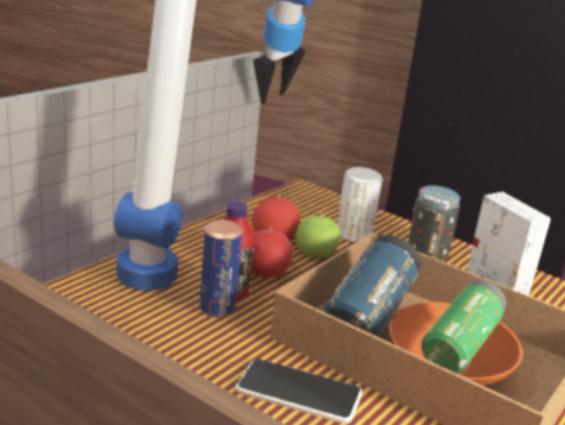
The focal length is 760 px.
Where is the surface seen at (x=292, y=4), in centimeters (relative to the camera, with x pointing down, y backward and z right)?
(-36.9, -137.4, 1.9)

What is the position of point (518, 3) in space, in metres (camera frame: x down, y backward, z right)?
(-0.707, -2.574, 0.798)

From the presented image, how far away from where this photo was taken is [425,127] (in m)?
2.919

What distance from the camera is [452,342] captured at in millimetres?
919

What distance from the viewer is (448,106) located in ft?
9.300

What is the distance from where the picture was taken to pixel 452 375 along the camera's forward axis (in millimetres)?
902

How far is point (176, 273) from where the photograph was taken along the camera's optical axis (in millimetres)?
1173

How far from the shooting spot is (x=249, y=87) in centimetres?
159.0

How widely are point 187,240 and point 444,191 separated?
1.481 ft

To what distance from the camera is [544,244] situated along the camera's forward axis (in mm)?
2749

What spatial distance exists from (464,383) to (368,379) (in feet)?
0.450

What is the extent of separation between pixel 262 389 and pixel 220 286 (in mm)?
182

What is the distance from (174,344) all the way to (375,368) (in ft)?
0.889

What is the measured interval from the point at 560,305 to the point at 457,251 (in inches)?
8.50

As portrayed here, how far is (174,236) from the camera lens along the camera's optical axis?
1.154 metres

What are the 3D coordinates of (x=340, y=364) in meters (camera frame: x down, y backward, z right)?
(0.201, -1.004, 0.076)

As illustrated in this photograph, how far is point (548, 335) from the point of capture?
1091 mm
